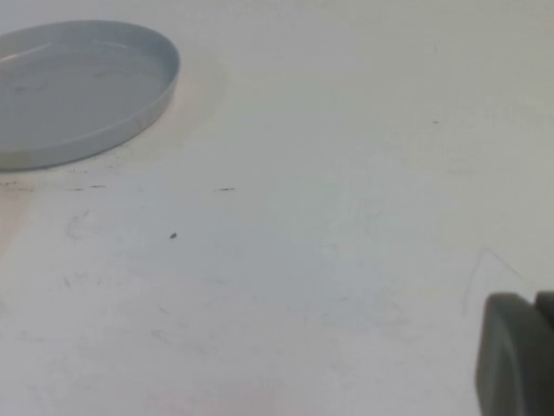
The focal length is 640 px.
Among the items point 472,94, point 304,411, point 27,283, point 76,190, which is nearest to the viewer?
point 304,411

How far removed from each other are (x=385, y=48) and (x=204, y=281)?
0.253 meters

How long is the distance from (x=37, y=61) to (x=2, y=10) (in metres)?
0.109

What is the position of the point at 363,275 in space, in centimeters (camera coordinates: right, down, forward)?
(4.1, 3.2, 30.6)

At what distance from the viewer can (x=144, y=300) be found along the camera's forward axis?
29.8 cm

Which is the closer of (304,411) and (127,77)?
(304,411)

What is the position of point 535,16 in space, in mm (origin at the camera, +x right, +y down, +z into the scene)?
(199, -147, 504)

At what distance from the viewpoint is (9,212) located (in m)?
0.347

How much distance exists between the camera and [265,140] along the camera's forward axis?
39.2cm

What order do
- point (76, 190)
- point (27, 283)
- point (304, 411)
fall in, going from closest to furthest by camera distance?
point (304, 411) → point (27, 283) → point (76, 190)

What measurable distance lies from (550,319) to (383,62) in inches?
14.83

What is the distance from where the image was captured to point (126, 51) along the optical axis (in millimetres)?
475

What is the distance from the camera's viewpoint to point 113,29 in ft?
1.580

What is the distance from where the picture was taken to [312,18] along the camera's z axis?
1.694 ft

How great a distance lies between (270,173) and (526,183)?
0.461 feet

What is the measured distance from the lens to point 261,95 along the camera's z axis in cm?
43.1

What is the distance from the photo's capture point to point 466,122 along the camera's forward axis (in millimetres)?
399

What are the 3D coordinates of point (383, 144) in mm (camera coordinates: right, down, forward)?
(64, -38, 386)

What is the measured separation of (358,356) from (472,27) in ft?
1.051

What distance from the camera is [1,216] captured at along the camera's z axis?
1.132 feet

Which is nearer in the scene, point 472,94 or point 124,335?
point 124,335

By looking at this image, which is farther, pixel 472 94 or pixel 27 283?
pixel 472 94

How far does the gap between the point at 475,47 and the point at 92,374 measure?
13.77 inches
